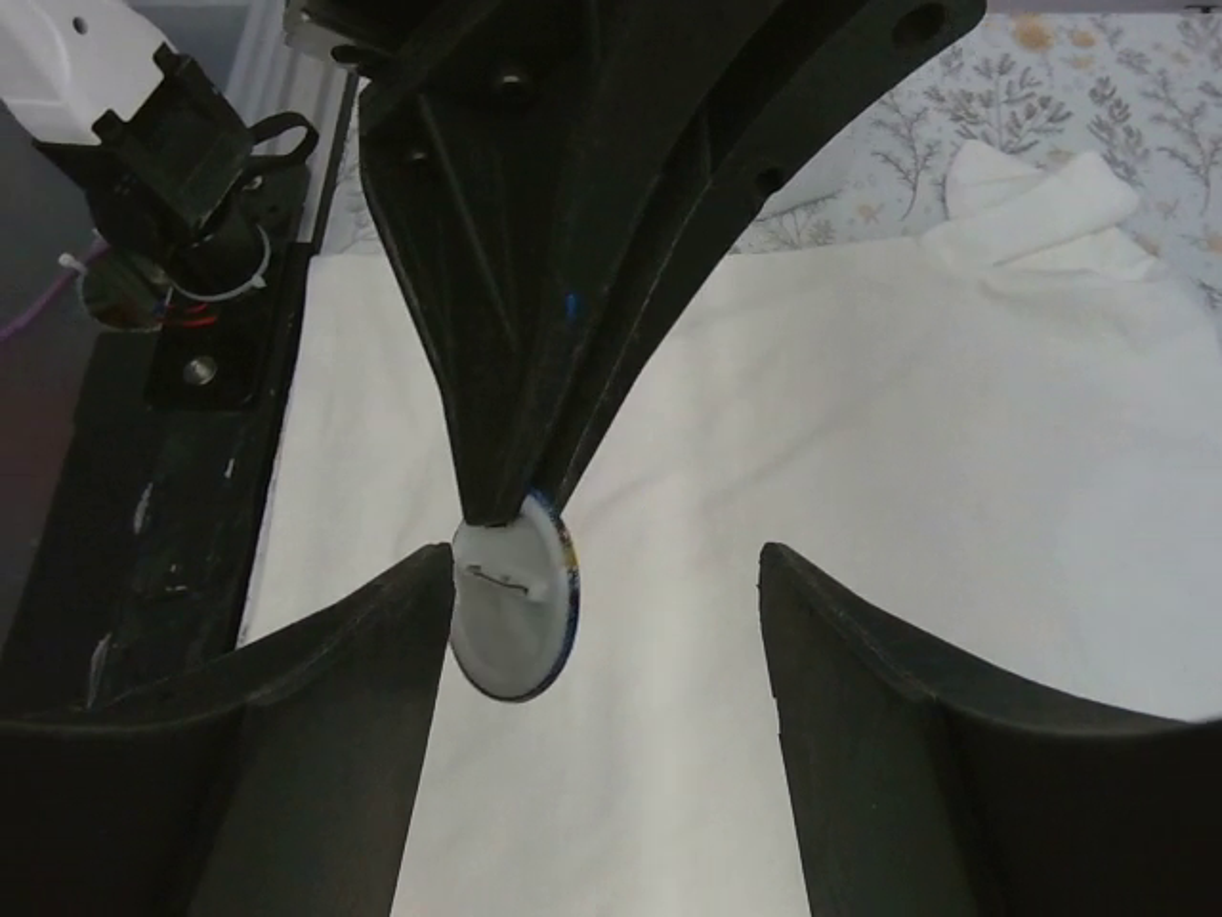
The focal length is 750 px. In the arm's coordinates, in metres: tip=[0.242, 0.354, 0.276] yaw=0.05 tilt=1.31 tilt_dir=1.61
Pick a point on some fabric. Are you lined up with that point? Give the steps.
Fabric: at (969, 411)
Spot straight below the gripper: (604, 720)
Gap right in the image ~ 0.216 m
Gap up in the image ~ 0.172 m
Image right, in the arm's axes = (cos(yaw), sin(yaw)) = (cos(0.05), sin(0.05)) = (0.999, 0.050)
Image up, in the arm's axes = (-sin(yaw), cos(yaw)) = (-0.050, 0.999)
Move = gap right * image right + gap up * image up = 0.216 * (0.999, 0.050) + 0.172 * (-0.050, 0.999) = (0.207, 0.183) m
New position = tip + move = (0.242, 0.354) + (0.207, 0.183) = (0.449, 0.537) m
Length of the move = sqrt(0.207**2 + 0.183**2) = 0.276 m
Lined up (within 0.02 m)? 0.276 >= 0.02, so no
